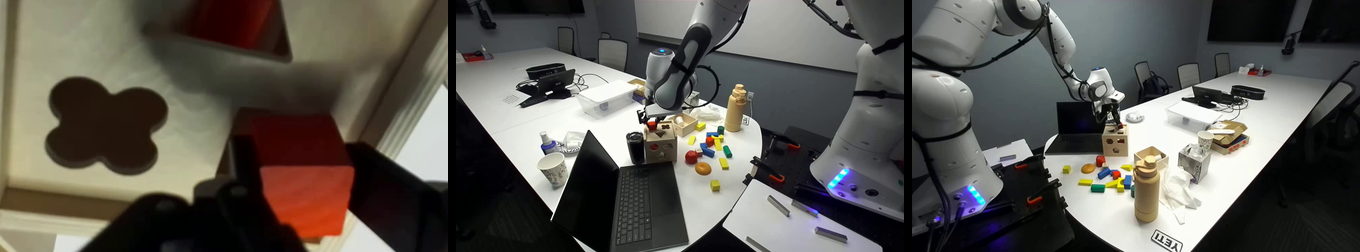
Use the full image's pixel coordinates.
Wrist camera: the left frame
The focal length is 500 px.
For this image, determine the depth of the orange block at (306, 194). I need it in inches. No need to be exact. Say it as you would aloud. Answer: six inches
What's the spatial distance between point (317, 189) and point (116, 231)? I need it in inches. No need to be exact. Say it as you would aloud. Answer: three inches
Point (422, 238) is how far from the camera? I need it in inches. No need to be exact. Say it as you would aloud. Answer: four inches
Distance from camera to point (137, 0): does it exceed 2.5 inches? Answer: yes
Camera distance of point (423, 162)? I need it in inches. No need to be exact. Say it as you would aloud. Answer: fifteen inches
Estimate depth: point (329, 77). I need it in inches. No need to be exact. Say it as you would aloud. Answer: seven inches
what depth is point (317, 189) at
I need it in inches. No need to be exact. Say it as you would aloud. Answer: six inches
